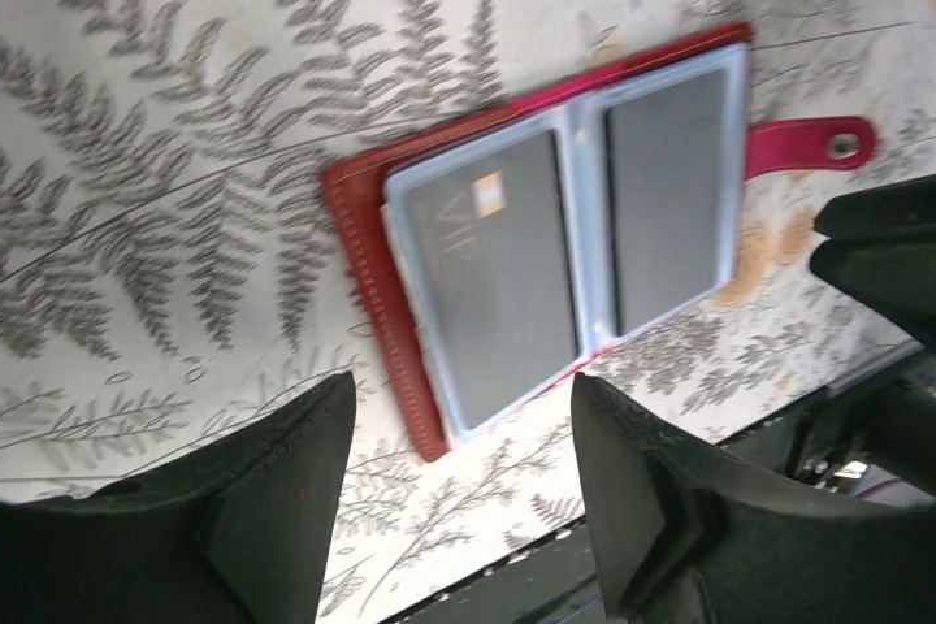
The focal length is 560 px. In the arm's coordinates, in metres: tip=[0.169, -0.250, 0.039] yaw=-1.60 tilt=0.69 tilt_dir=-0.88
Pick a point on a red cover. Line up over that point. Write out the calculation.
Red cover: at (789, 143)
Going straight down, the gripper lands at: (427, 354)
Error right in the image ~ 0.166 m
Error up in the image ~ 0.050 m
Image right, in the arm's axes = (cos(yaw), sin(yaw)) = (cos(-1.60), sin(-1.60)) = (-0.029, -1.000)
Image up, in the arm's axes = (-sin(yaw), cos(yaw)) = (1.000, -0.029)
Move = error right * image right + error up * image up = 0.166 * (-0.029, -1.000) + 0.050 * (1.000, -0.029) = (0.045, -0.167) m
New position = tip + move = (0.169, -0.250) + (0.045, -0.167) = (0.214, -0.417) m
Length of the move = sqrt(0.045**2 + (-0.167)**2) = 0.173 m
Lined up to begin with (within 0.02 m)? 0.173 >= 0.02, so no
